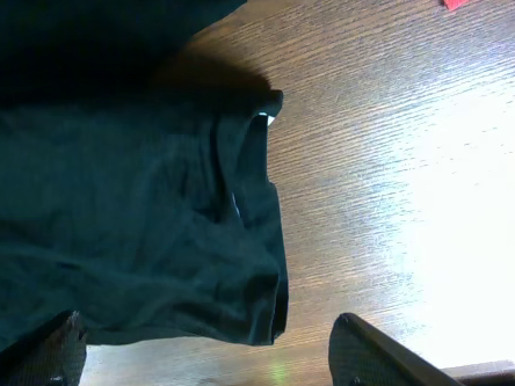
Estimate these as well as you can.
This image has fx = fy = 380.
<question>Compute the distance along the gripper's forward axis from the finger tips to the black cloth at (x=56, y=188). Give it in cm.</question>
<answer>14.9 cm.</answer>
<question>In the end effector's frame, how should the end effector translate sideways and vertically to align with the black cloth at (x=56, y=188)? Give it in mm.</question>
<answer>Left by 98 mm and down by 27 mm.</answer>
